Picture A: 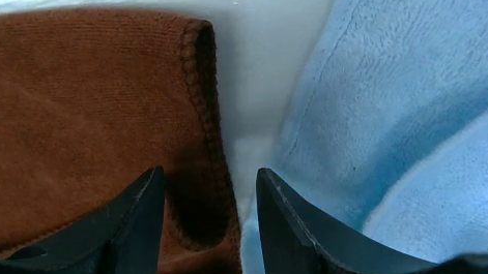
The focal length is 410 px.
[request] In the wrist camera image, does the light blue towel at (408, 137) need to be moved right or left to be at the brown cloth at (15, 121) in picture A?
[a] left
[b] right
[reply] a
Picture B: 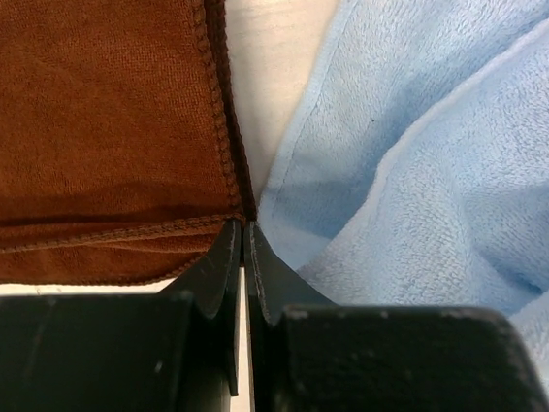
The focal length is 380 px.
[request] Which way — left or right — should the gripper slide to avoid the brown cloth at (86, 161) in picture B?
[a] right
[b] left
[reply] a
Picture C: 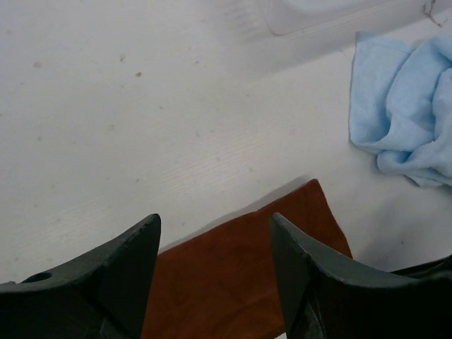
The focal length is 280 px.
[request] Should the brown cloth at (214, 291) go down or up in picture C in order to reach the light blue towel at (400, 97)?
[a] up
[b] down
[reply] a
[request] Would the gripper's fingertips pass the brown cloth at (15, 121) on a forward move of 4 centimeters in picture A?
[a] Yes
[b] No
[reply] a
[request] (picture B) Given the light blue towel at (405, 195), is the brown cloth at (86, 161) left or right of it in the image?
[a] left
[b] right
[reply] a
